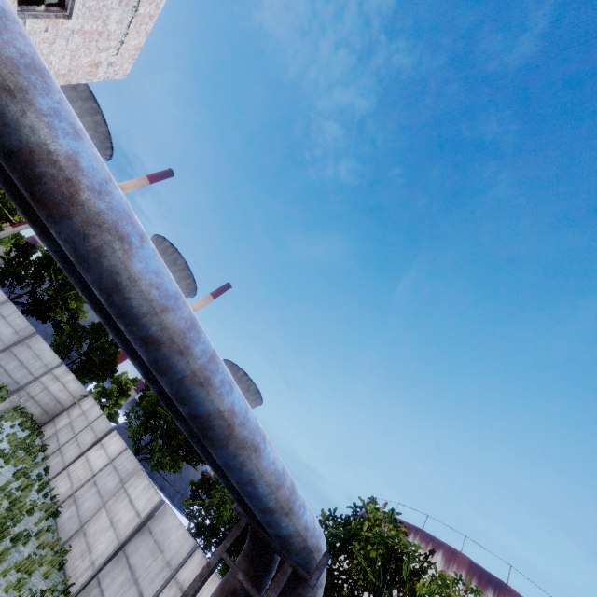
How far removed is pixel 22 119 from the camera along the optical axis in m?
1.88

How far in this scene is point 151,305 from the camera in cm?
242

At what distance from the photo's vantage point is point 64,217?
2.09 meters

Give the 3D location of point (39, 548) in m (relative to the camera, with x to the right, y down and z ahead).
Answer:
(-9.35, 9.05, 10.78)

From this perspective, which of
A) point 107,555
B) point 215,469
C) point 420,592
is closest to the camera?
point 215,469

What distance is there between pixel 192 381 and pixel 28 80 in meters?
2.40

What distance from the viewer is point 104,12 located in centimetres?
925

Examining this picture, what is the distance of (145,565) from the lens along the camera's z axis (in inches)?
402

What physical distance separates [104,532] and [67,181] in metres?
15.5

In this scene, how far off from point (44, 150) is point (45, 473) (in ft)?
72.8

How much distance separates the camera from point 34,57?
6.41 ft

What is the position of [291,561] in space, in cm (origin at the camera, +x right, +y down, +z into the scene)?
(-9, 334, 379)

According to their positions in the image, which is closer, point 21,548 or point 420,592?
point 420,592

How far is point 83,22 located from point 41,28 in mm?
1180

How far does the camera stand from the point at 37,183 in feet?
6.55

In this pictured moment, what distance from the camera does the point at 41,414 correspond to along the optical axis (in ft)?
74.7

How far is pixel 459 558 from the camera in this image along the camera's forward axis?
54969mm

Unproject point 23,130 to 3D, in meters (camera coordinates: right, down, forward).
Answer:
(-1.74, -1.07, 1.89)

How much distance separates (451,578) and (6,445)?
2056cm

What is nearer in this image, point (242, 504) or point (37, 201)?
point (37, 201)

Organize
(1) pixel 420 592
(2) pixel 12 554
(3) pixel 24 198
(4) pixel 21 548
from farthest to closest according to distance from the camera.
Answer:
(4) pixel 21 548
(2) pixel 12 554
(1) pixel 420 592
(3) pixel 24 198

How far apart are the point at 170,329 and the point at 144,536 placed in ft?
43.1
